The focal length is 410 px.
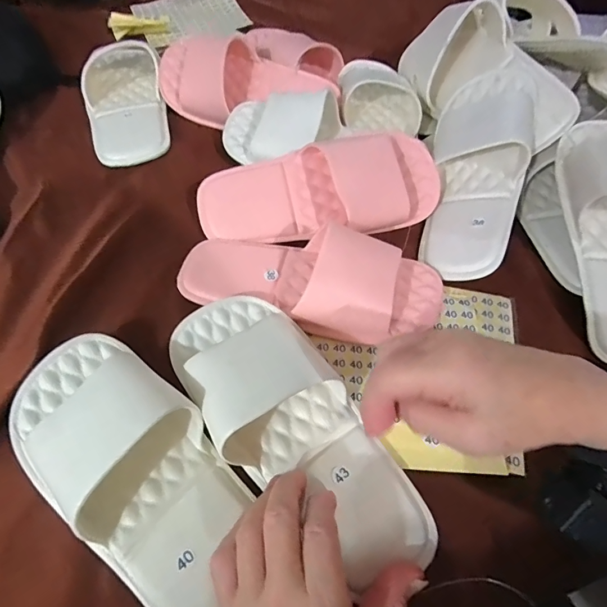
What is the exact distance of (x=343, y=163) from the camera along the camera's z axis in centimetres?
37.6

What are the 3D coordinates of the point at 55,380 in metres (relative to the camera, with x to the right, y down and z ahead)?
(-0.182, 0.057, 0.301)

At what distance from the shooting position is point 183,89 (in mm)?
508

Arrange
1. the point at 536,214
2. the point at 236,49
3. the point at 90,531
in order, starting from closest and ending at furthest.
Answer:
the point at 90,531 → the point at 536,214 → the point at 236,49

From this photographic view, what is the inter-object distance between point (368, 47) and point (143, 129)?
43.8 cm

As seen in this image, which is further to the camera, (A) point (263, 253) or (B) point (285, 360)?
(A) point (263, 253)

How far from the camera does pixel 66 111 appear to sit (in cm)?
53.0

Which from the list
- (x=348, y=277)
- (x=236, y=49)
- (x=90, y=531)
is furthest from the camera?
(x=236, y=49)

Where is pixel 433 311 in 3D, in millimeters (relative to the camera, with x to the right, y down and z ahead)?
(112, 7, 355)

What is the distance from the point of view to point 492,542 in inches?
10.31

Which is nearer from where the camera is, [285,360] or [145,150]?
[285,360]

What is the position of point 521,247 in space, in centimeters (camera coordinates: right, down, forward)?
(22.3, -5.8, 41.9)

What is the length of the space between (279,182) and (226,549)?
1.033ft

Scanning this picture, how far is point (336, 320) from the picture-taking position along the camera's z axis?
331mm

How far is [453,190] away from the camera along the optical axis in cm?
42.4

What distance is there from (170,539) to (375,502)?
0.430 ft

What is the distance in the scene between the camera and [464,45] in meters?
0.53

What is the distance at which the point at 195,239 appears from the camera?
16.11 inches

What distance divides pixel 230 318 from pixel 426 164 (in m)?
0.25

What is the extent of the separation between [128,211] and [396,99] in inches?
14.06

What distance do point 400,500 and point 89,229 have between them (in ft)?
1.22

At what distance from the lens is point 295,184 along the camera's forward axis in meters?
0.41

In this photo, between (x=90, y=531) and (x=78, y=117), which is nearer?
(x=90, y=531)
